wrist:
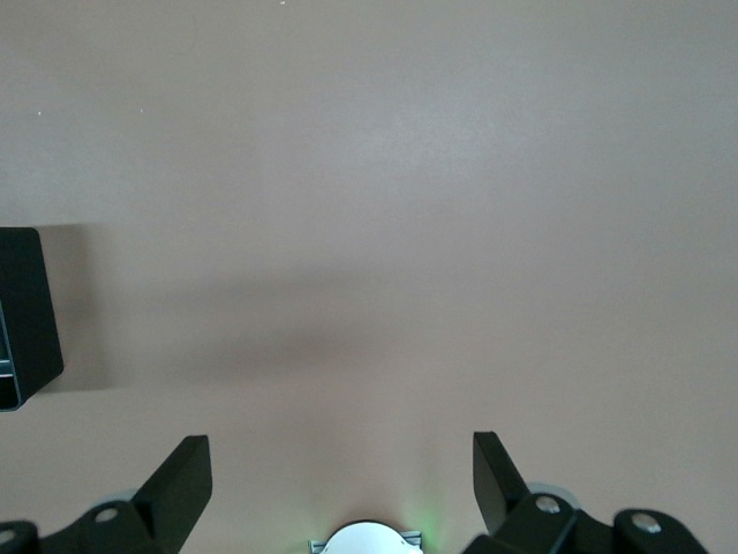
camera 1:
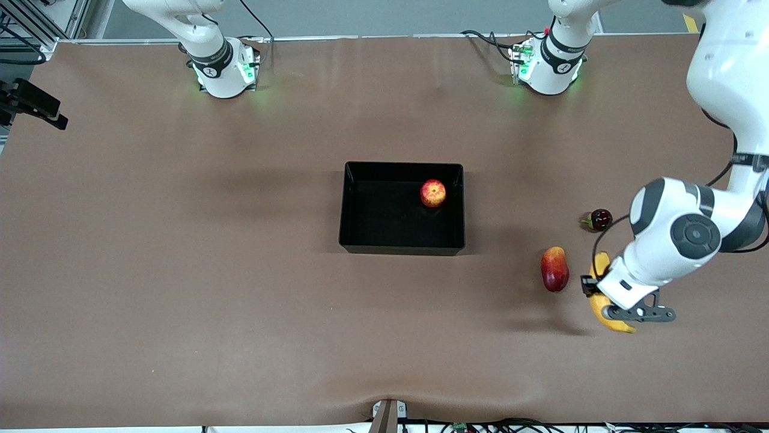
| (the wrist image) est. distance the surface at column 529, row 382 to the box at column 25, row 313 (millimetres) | 719 |
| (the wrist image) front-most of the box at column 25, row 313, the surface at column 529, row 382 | box at column 25, row 313 |
